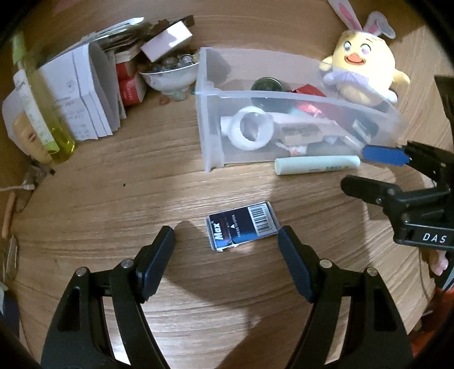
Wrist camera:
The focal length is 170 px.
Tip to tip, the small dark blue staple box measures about 51 mm.
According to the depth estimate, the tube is 150 mm from the camera.
